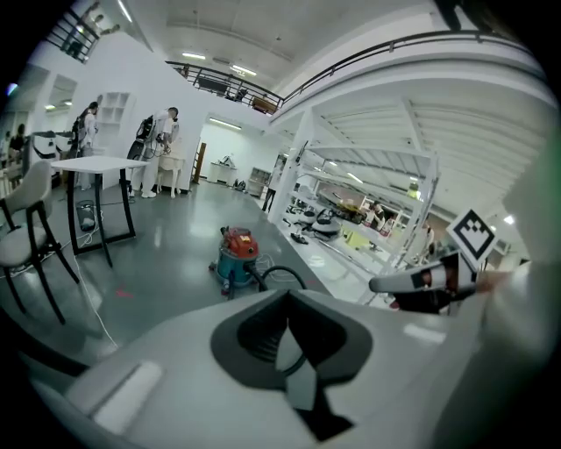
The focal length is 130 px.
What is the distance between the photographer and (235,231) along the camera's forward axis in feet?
3.186

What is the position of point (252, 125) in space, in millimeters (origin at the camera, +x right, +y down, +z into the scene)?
(-996, -3172, 3649)

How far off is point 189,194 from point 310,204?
2629 millimetres

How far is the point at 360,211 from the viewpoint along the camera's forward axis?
52.47 inches

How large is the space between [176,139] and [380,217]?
5.084m

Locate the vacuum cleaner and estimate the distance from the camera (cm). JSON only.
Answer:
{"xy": [236, 255], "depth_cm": 87.5}

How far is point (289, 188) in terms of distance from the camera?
238.2cm

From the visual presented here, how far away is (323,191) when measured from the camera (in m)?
1.918

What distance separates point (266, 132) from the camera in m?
4.376

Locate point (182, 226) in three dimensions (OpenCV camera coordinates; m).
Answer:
(-1.305, 0.039, 1.469)

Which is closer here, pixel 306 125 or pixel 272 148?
pixel 306 125

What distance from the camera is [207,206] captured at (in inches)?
91.40

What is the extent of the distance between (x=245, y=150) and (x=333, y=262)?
4.895 meters

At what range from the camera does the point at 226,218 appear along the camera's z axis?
2137 millimetres

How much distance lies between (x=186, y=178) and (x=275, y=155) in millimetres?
3907

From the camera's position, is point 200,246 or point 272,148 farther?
point 272,148

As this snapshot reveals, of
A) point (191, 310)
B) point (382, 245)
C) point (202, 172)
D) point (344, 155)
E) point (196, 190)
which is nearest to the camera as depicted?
point (191, 310)

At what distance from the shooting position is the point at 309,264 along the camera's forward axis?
187.6cm
